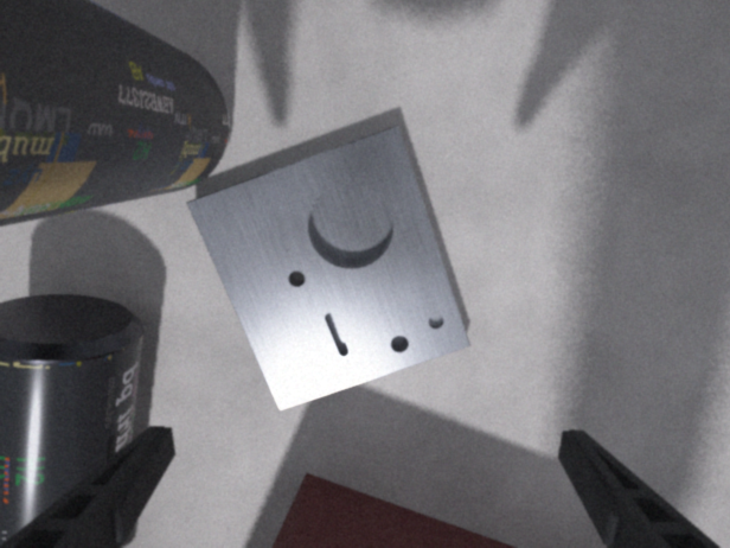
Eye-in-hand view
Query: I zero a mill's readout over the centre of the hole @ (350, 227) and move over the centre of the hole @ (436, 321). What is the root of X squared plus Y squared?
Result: Approx. 2.0 inches
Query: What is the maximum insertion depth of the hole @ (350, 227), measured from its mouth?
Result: Approx. 0.3 inches
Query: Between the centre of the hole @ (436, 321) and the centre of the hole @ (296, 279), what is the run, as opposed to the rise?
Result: Approx. 2.3 inches
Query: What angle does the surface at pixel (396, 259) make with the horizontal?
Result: Approx. 0 degrees
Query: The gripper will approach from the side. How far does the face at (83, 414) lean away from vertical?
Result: Approx. 43 degrees
